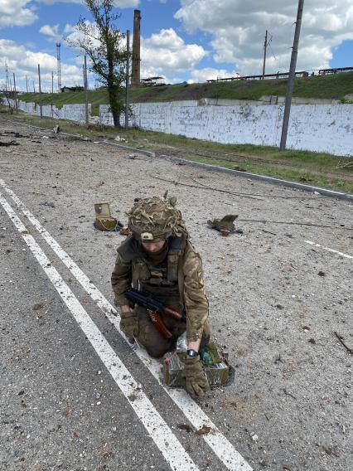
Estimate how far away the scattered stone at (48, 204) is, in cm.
682.8
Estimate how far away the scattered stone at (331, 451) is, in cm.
204.1
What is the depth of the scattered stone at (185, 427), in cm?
211.9
